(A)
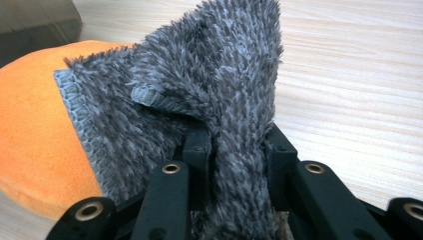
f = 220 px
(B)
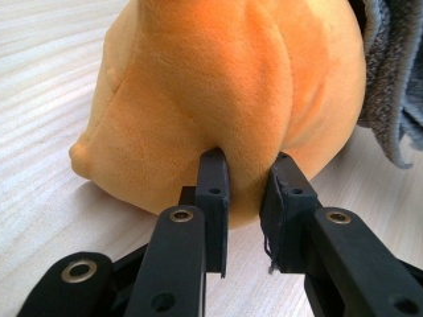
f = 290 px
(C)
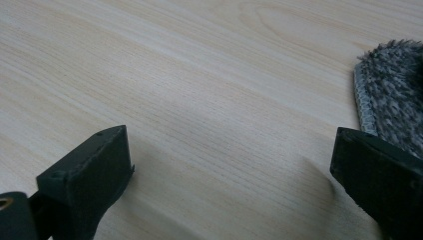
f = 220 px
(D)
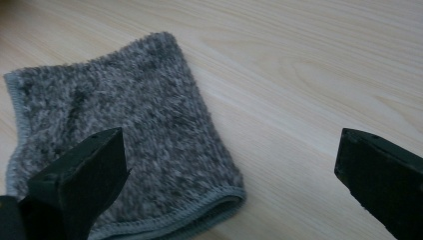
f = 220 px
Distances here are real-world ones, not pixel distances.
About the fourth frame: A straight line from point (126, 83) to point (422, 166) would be 0.171 m long.
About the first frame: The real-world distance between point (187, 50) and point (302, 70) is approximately 0.176 m.
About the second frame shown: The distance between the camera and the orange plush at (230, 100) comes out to 0.085 m.
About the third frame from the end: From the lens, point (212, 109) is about 0.088 m away.
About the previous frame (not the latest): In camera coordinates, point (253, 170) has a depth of 0.102 m.
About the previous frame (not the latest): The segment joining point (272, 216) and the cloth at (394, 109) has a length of 0.081 m.
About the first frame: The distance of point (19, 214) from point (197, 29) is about 0.204 m.
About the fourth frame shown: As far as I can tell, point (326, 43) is 0.209 m from the camera.
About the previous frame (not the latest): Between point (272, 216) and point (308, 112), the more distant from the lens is point (308, 112).
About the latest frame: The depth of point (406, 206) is 0.061 m.
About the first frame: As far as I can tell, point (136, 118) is 0.091 m from the camera.
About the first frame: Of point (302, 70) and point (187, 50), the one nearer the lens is point (187, 50).
